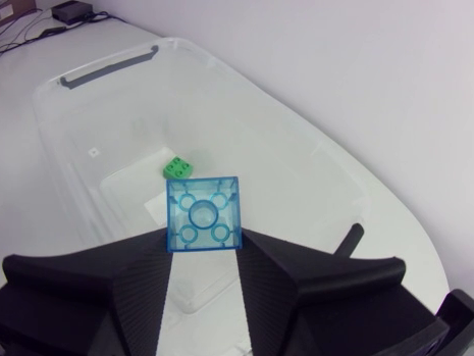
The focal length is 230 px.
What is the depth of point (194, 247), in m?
0.095
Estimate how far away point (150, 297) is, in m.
0.066
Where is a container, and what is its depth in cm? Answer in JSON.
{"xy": [110, 66], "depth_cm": 21.9}
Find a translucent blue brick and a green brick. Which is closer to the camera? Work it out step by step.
Translucent blue brick: pixel (203, 212), depth ≈ 10.0 cm
Green brick: pixel (179, 167), depth ≈ 32.8 cm
Compare the depths: 10.0 < 32.8
Closer: translucent blue brick
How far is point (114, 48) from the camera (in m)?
0.545
